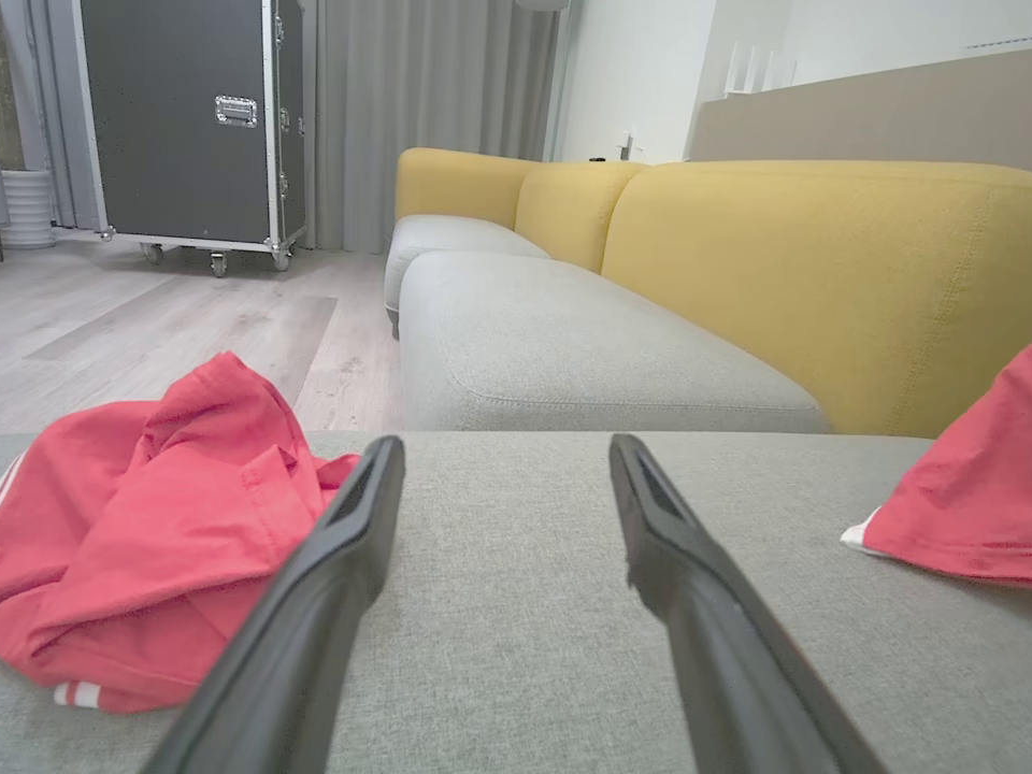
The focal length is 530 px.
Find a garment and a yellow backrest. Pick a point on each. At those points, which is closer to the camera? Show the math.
Garment: pixel (166, 492), depth ≈ 21.9 cm
Yellow backrest: pixel (883, 272), depth ≈ 71.6 cm
Comparison: 21.9 < 71.6
Closer: garment
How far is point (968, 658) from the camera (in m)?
0.254
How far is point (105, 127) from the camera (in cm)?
198.2
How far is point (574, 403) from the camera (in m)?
0.626
